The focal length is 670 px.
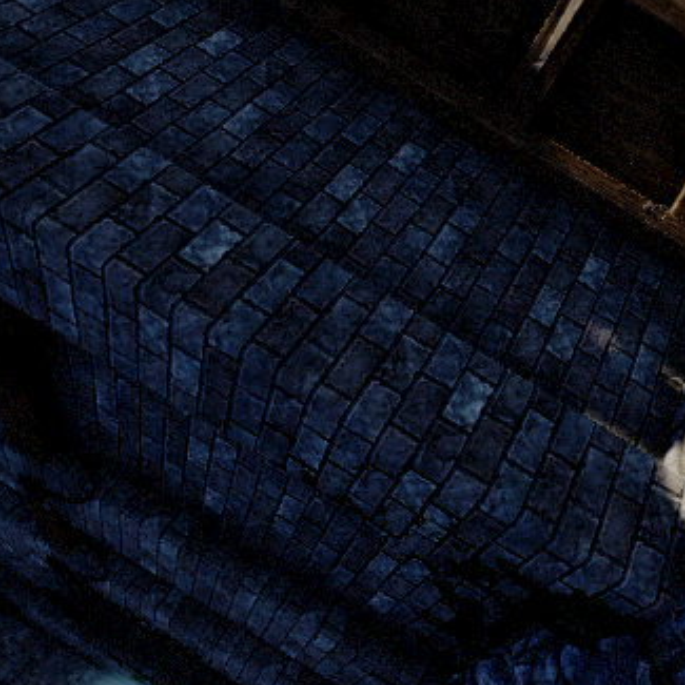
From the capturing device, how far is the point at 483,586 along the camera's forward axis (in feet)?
11.5

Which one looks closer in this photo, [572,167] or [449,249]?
[572,167]

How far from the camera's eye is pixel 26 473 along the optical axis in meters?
5.80

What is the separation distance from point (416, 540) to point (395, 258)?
173 cm

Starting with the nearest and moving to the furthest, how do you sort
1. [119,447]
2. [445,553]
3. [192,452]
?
[445,553] < [192,452] < [119,447]

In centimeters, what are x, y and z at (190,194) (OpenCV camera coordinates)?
(-77, -73, 369)

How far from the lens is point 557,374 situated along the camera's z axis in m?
4.00

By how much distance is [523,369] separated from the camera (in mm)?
3953

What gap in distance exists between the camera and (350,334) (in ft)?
11.1

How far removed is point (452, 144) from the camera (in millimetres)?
5118

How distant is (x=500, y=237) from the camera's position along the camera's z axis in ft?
15.2

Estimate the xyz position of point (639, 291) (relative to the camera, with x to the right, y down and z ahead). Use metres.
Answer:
(2.07, -0.34, 4.68)

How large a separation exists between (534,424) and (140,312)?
6.59 feet

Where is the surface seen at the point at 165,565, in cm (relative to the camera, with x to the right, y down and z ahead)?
(-154, 196, 577)

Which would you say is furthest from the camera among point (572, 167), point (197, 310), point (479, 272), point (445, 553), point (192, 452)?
point (192, 452)

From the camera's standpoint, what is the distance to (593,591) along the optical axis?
9.97 ft

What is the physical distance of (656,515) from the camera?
318 cm

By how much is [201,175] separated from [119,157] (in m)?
0.60

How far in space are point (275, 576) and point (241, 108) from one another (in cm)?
346

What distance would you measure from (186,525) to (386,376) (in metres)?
2.97

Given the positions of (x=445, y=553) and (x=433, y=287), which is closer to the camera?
(x=445, y=553)

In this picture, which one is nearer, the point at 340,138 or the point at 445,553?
the point at 445,553

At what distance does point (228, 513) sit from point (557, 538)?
9.52 ft
